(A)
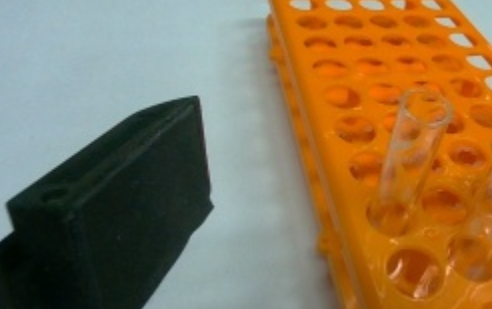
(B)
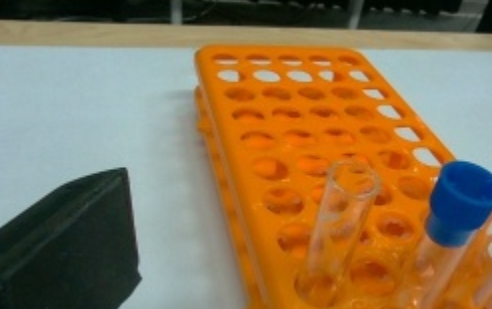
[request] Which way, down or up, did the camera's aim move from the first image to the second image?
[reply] Up.
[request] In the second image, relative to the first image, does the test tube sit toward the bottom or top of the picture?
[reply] Bottom.
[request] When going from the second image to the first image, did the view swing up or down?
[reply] Down.
